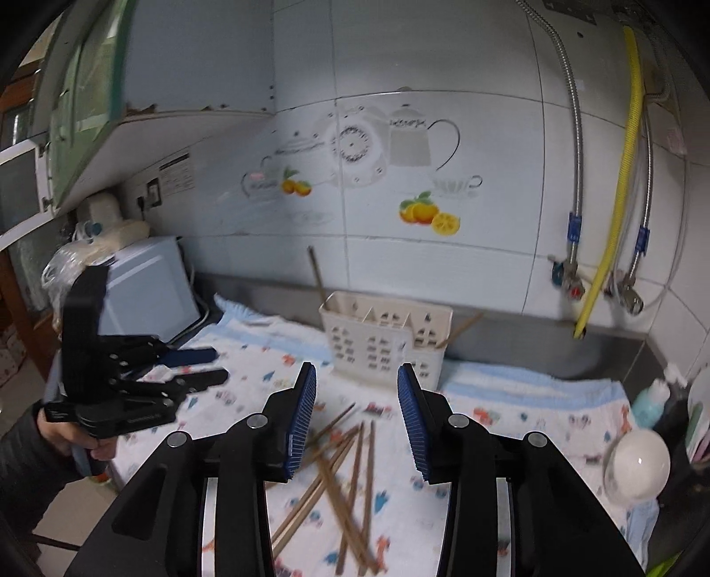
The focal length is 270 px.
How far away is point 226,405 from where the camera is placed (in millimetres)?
426

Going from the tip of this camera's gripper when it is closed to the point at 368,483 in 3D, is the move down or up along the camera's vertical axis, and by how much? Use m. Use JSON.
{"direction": "down", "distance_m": 0.200}

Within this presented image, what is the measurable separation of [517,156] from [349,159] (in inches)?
10.58

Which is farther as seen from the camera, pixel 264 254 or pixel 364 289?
pixel 264 254

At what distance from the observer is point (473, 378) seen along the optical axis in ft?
1.46

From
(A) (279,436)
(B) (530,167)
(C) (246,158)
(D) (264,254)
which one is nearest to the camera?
(A) (279,436)

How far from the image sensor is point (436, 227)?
1.358 ft

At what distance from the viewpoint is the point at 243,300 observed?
2.116 ft

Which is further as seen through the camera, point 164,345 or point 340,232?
point 340,232

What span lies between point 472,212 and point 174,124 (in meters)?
0.48

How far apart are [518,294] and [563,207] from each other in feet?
0.56

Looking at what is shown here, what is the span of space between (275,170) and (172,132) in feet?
0.71

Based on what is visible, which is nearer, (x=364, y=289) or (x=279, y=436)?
(x=279, y=436)

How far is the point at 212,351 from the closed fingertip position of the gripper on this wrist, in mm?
185

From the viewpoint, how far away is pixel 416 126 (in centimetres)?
34.5

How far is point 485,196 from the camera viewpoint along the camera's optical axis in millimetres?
358

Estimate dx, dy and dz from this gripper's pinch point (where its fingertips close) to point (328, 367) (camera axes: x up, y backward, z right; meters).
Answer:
(-0.088, -0.378, -0.049)

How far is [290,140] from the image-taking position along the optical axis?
425 mm

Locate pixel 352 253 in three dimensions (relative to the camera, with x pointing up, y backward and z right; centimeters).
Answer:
(8.9, -49.6, -0.3)

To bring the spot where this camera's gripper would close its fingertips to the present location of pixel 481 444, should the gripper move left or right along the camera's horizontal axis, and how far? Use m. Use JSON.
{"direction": "right", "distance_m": 0.037}

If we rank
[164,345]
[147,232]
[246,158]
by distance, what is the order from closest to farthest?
[164,345] → [246,158] → [147,232]

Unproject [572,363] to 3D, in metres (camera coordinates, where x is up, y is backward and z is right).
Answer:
(-0.118, -0.390, 0.419)

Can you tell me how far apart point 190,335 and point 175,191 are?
399 millimetres

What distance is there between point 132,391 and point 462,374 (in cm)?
48.2

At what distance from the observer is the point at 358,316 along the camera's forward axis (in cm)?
46.0

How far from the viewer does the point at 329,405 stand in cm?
42.5

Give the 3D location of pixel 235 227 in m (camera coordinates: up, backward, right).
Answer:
(0.172, -0.573, -0.273)
